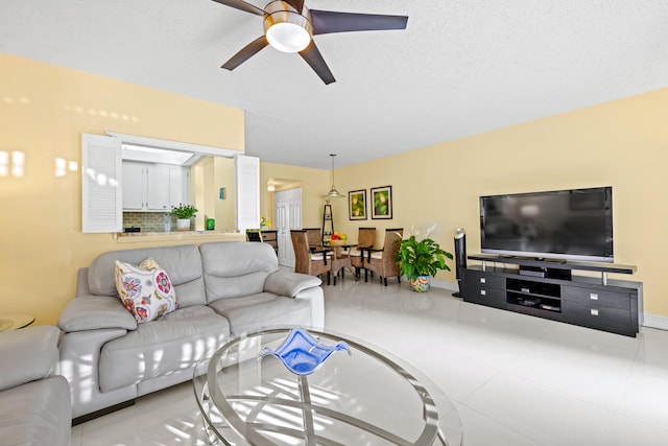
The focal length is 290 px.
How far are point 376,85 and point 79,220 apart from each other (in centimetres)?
301

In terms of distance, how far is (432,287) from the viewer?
16.1 ft

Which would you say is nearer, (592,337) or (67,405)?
(67,405)

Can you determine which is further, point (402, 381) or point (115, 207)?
point (115, 207)

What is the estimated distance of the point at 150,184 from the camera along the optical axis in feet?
17.1

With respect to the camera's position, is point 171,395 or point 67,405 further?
point 171,395

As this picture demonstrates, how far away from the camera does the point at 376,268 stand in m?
5.11

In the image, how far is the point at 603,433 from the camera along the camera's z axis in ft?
4.93

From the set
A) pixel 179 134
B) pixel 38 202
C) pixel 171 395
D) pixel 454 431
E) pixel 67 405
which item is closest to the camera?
pixel 454 431

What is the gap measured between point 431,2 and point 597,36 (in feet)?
4.44

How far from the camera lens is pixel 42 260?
237 centimetres

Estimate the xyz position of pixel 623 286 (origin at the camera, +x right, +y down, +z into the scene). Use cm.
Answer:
(287, 63, 284)

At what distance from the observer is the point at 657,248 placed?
2.97m

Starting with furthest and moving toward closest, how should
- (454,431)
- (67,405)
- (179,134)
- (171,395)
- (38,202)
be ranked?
1. (179,134)
2. (38,202)
3. (171,395)
4. (67,405)
5. (454,431)

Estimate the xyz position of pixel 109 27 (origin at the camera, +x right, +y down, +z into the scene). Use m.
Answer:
(-1.55, -1.34, 1.97)

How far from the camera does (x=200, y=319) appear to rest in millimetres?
2008

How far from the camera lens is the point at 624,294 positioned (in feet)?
9.05

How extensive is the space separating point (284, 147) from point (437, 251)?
3201 millimetres

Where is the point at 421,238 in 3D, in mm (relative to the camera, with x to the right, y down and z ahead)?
(1593, 286, 5238)

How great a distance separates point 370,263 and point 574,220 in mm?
2982

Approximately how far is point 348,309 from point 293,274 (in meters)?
1.17

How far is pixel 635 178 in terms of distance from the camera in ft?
10.1

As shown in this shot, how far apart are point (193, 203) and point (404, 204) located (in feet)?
13.4
